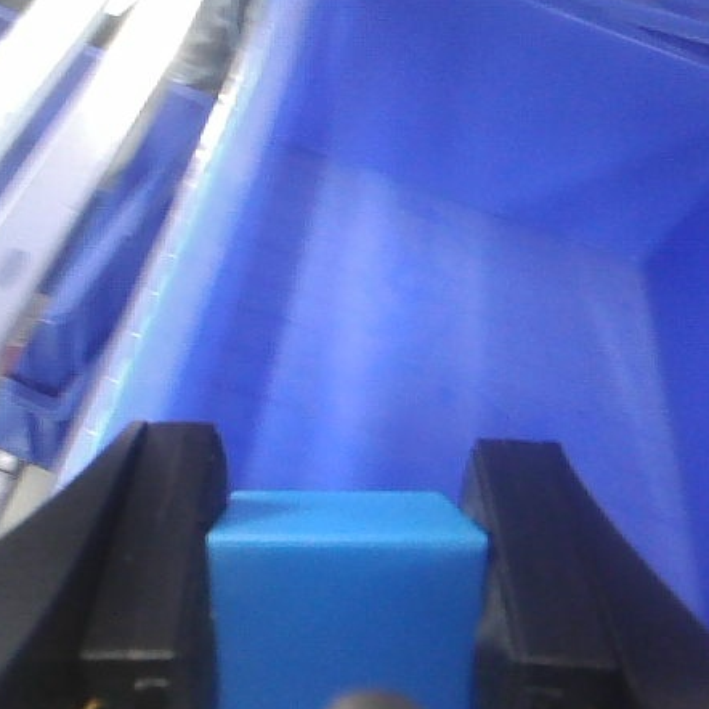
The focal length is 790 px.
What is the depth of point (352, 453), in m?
0.460
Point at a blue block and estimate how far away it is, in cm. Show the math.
Position in the image: (345, 591)
Edge pixels: (347, 493), (347, 690)
Size in pixels = 690 - 493 = 197 px
True size ≈ 2.4 cm
Depth = focal length * true size / size in pixels = 790 * 2.4 / 197 = 9.6 cm
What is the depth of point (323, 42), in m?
0.521
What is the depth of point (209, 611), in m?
0.092
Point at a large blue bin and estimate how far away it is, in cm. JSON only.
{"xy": [480, 214], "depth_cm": 61.6}
